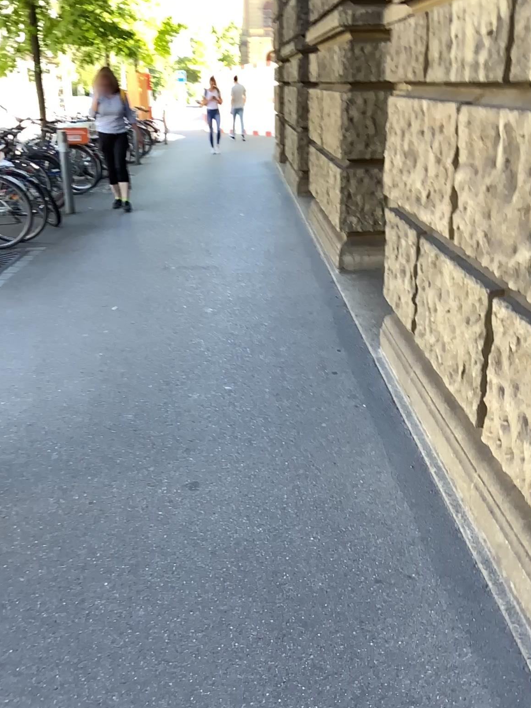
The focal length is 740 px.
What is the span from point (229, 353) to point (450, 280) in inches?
65.4

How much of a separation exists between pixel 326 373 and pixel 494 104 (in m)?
1.70

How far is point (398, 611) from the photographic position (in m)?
1.99

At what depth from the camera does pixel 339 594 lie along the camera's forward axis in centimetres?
206

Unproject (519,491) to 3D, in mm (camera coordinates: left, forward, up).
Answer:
(-659, 1918, -355)

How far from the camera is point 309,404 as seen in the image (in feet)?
10.7

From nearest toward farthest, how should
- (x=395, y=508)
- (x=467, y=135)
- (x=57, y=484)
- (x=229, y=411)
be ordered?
(x=467, y=135) < (x=395, y=508) < (x=57, y=484) < (x=229, y=411)

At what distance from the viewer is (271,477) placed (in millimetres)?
2685

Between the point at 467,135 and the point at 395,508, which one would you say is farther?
the point at 395,508

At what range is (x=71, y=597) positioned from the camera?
2.10m

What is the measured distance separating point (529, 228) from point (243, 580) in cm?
124

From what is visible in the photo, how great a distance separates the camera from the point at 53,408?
10.9 ft

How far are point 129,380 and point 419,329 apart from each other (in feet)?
4.76

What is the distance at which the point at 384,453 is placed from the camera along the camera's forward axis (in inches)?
110

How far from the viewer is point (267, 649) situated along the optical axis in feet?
6.16

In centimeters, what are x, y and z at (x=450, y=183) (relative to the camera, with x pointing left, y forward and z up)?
(-61, 240, 56)

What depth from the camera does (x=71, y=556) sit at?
2.29 m

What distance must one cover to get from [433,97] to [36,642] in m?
2.15

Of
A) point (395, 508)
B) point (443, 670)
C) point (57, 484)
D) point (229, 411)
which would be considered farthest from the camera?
point (229, 411)

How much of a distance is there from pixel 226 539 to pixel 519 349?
1.08 meters

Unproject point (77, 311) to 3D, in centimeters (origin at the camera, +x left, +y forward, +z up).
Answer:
(120, 472, 27)
